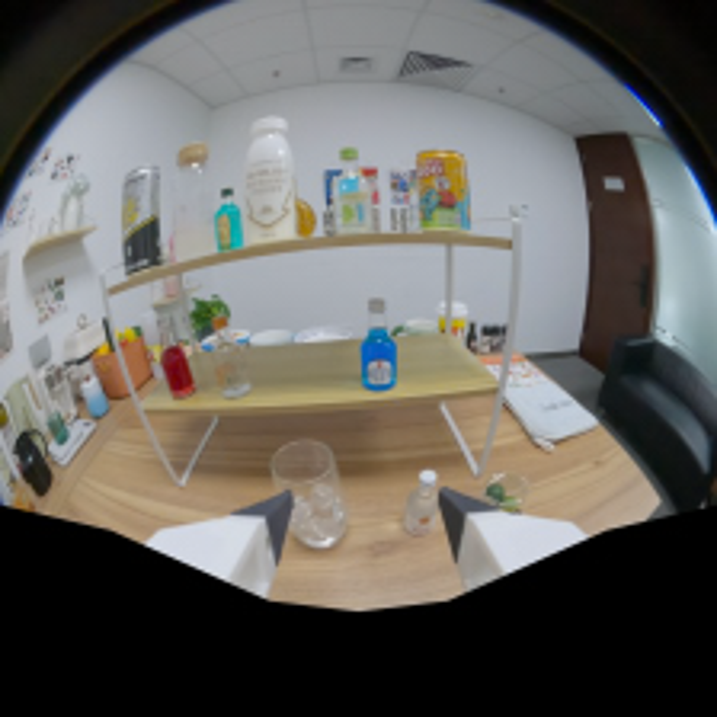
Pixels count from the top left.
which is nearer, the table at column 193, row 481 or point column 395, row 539 point column 395, row 539
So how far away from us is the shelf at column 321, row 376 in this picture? ~35.6 centimetres
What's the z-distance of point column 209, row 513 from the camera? ~31.8 centimetres
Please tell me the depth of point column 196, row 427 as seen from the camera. ~51.3 centimetres
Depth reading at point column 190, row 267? ~22.9 centimetres
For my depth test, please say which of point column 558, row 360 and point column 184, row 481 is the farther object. point column 558, row 360
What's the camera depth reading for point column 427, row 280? ~205.8 centimetres
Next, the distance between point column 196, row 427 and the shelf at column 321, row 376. ~35.8 centimetres
